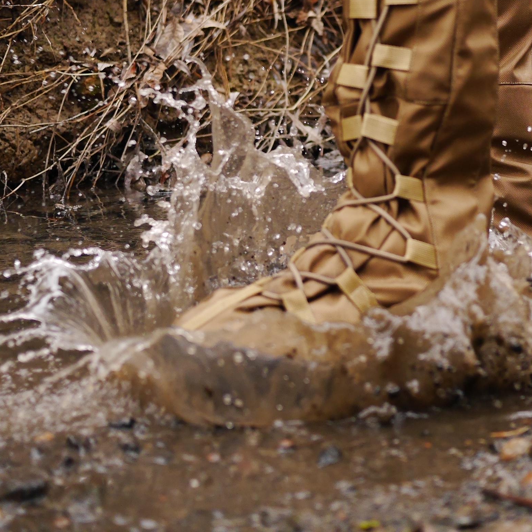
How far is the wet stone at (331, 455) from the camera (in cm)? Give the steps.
Endpoints: (318, 456), (341, 456)
True size ≈ 2.3 cm
Size in the image = 341 - 318 = 23 px
Focal length ≈ 2940 px
Depth = focal length · true size / size in the image = 2940 · 2.3 / 23 = 294.0 cm
